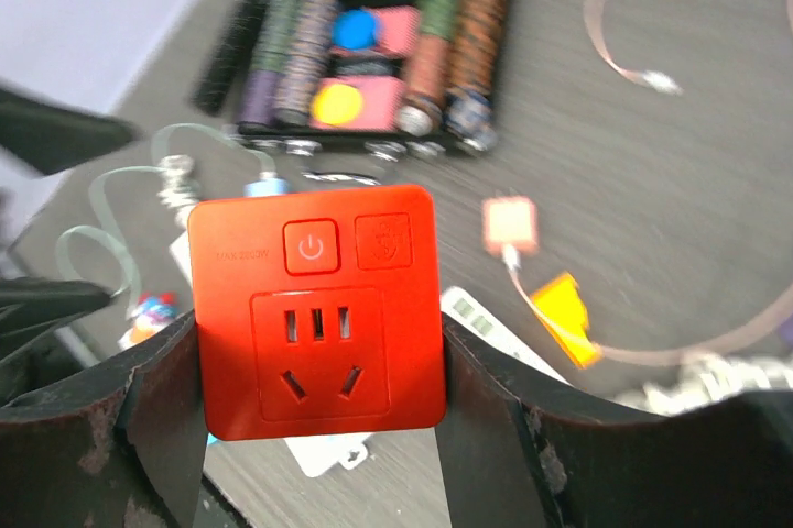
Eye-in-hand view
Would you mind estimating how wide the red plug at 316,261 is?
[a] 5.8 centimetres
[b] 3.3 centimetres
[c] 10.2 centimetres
[a] 5.8 centimetres
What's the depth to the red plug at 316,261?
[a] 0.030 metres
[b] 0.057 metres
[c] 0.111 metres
[c] 0.111 metres
